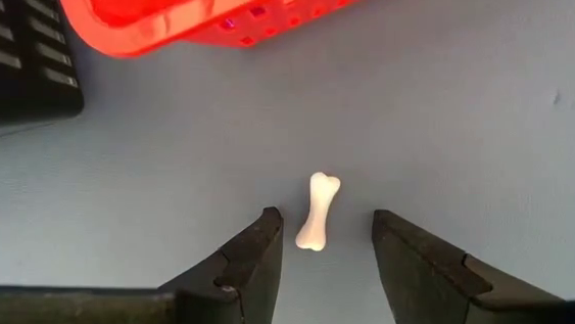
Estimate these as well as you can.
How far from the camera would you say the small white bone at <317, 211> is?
10 centimeters
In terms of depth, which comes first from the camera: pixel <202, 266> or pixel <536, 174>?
pixel <202, 266>
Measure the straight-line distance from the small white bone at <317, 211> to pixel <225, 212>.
3 centimeters
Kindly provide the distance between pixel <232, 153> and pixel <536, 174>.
9 centimeters
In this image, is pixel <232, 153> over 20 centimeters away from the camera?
no
